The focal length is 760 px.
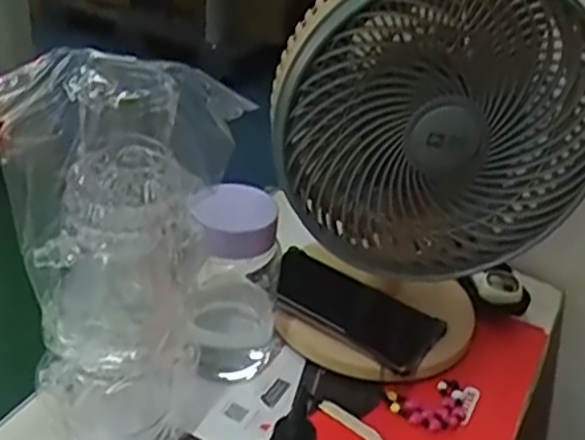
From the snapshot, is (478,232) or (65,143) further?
(478,232)

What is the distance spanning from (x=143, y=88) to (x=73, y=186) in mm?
67

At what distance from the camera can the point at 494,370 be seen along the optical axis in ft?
2.17

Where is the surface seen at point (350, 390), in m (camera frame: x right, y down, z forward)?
(0.047, 0.139, 0.614)

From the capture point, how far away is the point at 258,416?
1.917 ft

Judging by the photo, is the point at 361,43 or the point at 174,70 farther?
the point at 361,43

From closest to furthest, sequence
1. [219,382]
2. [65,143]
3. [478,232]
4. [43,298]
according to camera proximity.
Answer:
[65,143]
[43,298]
[478,232]
[219,382]

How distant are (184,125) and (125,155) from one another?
0.168 ft

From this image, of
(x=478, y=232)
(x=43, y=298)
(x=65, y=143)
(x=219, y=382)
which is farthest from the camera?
(x=219, y=382)

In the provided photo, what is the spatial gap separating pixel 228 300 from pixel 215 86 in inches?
9.64

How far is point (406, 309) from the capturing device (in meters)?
0.66

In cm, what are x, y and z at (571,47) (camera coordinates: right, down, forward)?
(17.8, -11.0, 48.8)

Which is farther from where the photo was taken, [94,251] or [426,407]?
[426,407]

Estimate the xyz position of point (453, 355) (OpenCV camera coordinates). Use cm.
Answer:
(14.0, 11.8, 65.8)

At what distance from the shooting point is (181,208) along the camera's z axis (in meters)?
0.46

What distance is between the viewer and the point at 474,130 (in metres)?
0.49

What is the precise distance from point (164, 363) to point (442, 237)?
0.711ft

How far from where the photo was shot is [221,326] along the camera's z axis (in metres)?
0.61

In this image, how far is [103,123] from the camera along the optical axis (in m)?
0.41

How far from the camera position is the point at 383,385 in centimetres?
61.8

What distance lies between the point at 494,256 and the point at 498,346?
0.568 ft

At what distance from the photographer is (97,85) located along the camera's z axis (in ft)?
1.31

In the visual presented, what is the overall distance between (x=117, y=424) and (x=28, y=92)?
0.23m
